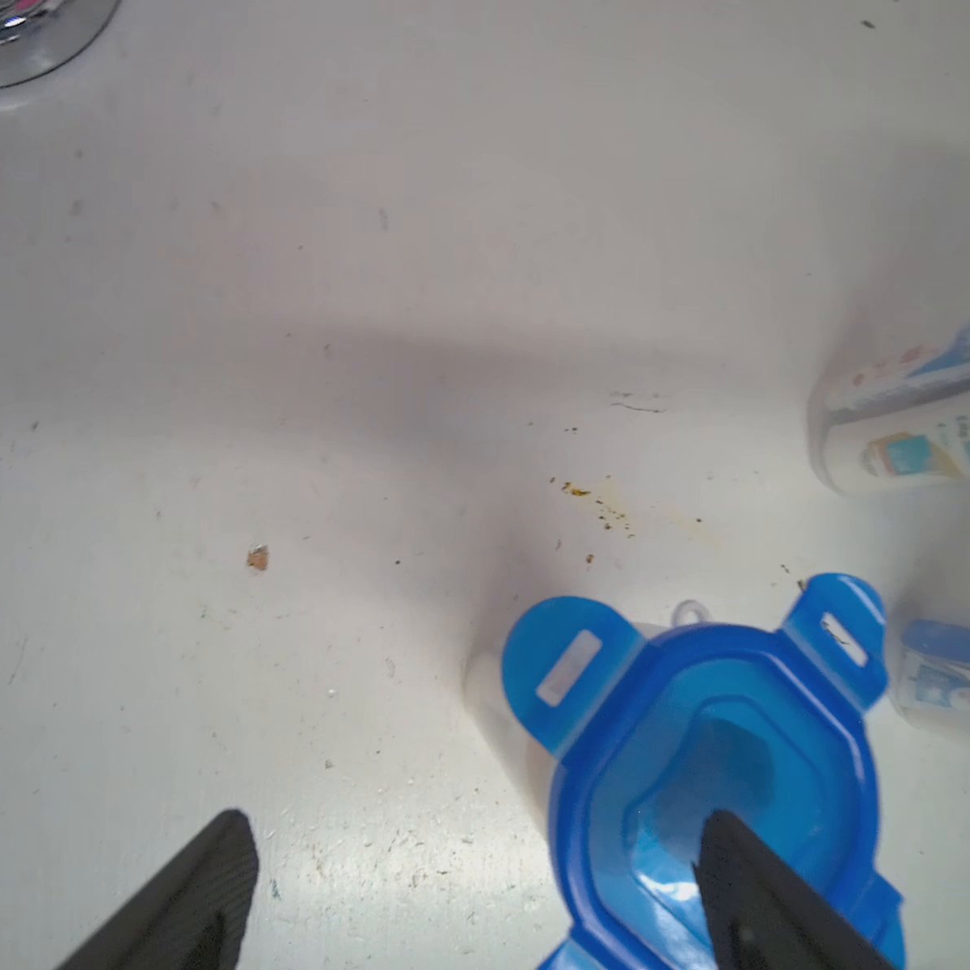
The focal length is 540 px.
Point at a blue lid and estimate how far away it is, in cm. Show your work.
Position in the image: (707, 719)
Edge pixels: (551, 789), (874, 770)
Apparent size = sqrt((874 - 551)^2 + (789 - 770)^2) = 324 px
Physical size: about 8.5 cm
Depth = focal length * physical size / apparent size = 540 * 8.5 / 324 = 14.2 cm
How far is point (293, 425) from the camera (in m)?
0.256
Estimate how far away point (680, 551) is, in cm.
29.1
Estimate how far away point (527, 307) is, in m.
0.283
